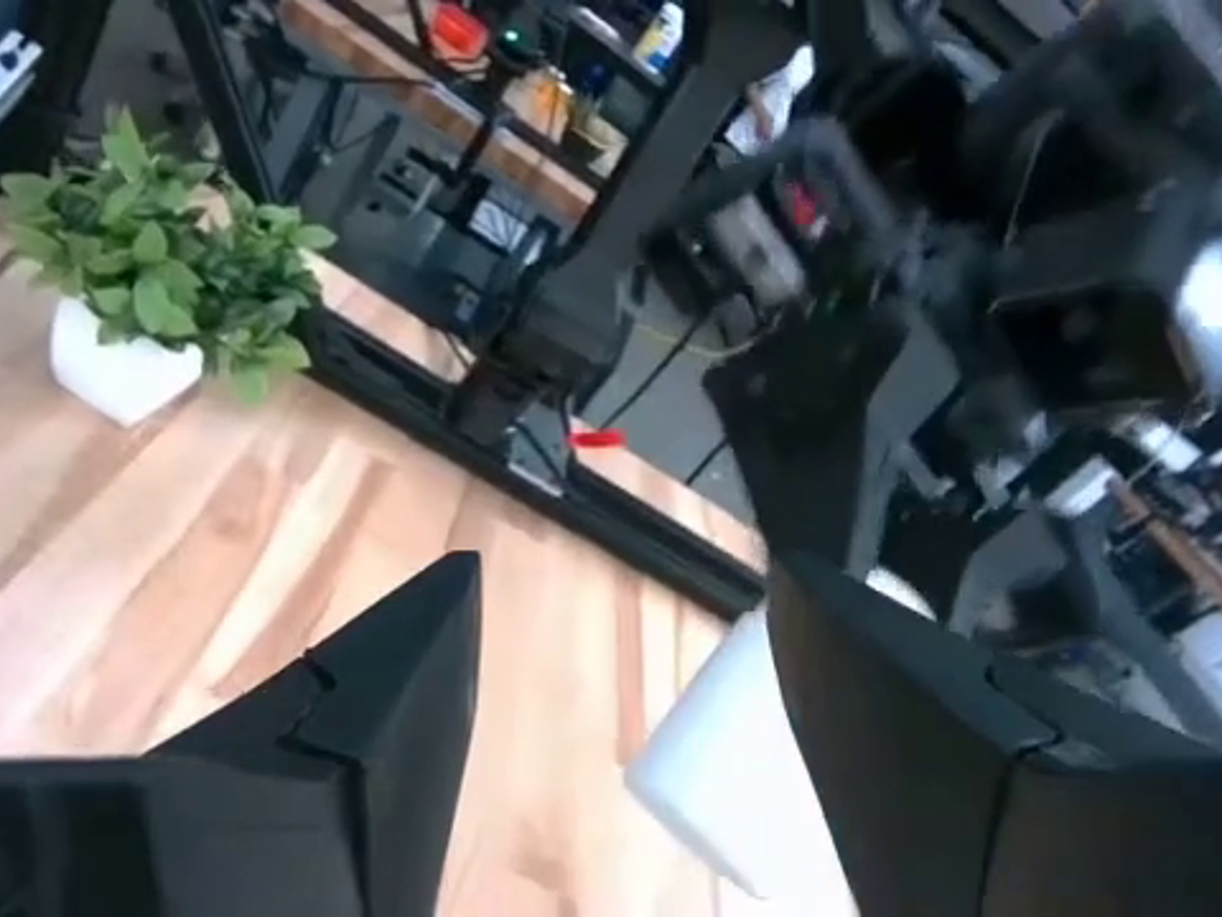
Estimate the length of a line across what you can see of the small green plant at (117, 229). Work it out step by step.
True span: about 15.4 cm
Edge pixels: (18, 173), (291, 328)
Apparent span = sqrt((291 - 18)^2 + (328 - 173)^2) = 314 px
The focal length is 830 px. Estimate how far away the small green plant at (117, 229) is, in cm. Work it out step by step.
Depth = focal length * true span / apparent span = 830 * 15.4 / 314 = 40.7 cm
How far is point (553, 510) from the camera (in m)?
0.648
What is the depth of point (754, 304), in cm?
21.5
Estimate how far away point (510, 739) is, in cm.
46.3
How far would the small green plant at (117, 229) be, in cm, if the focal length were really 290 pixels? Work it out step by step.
Depth = focal length * true span / apparent span = 290 * 15.4 / 314 = 14.2 cm
